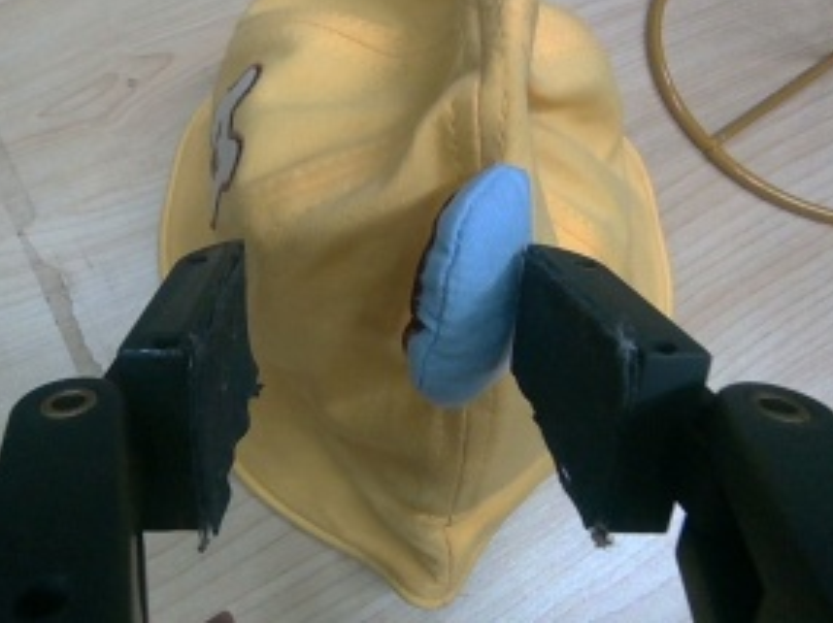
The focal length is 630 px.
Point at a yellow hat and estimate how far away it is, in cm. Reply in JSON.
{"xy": [409, 77], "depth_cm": 15.8}
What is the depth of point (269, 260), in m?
0.151
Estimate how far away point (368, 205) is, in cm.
13.7
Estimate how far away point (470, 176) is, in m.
0.126
